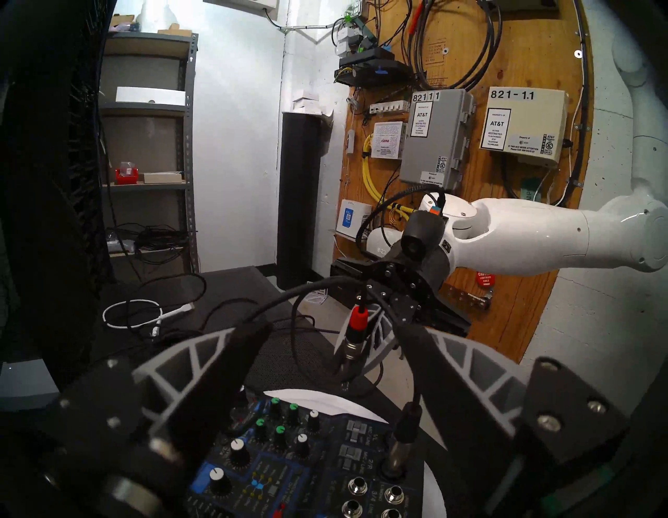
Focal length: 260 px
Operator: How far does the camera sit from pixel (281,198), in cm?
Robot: 172.6 centimetres.
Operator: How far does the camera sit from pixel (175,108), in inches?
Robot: Its depth is about 43.8 inches.
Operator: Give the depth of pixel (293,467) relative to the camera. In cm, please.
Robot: Approximately 16.7 centimetres.
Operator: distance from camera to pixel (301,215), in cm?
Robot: Roughly 174.4 centimetres.
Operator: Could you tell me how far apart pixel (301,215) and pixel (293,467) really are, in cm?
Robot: That's roughly 164.9 centimetres.
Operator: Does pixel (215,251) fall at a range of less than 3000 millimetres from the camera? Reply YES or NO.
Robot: YES.
